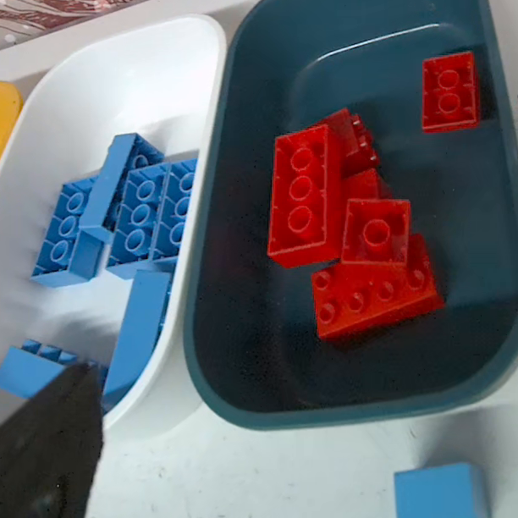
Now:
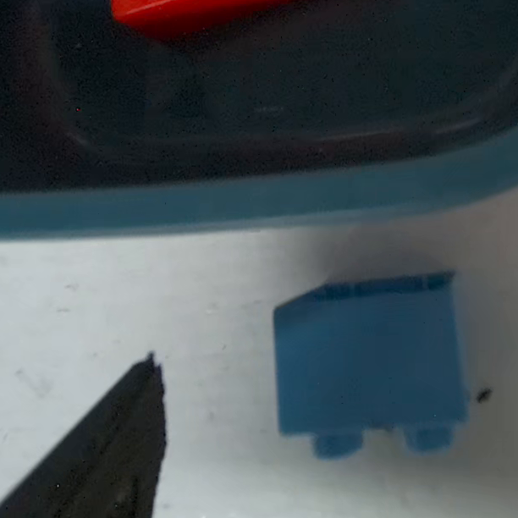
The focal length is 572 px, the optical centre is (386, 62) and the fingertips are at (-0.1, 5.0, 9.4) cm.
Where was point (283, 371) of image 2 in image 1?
[399, 501]
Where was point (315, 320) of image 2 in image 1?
[413, 475]
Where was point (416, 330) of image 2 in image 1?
[458, 478]
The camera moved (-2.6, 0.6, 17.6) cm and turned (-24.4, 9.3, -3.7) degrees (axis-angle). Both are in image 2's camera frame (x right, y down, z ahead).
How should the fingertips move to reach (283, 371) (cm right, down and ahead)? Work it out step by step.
In image 1: (399, 501)
Lens distortion: small, but non-square pixels can throw off triangulation
Depth ≈ 9.5 cm
Right of the camera ≈ -1.7 cm
Down from the camera ≈ 4.8 cm
Offset = (right, down, depth) − fingertips = (-1.7, 4.8, 9.5) − (-0.1, 5.0, 9.4) = (-1.6, -0.2, 0.1) cm
Between the fingers? yes
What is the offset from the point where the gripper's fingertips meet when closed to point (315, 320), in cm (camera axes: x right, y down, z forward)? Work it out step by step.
In image 1: (413, 475)
Lens distortion: small, but non-square pixels can throw off triangulation
Depth ≈ 9.6 cm
Right of the camera ≈ -1.2 cm
Down from the camera ≈ 4.1 cm
Offset = (right, down, depth) − fingertips = (-1.2, 4.1, 9.6) − (-0.1, 5.0, 9.4) = (-1.1, -0.9, 0.2) cm
Between the fingers? maybe
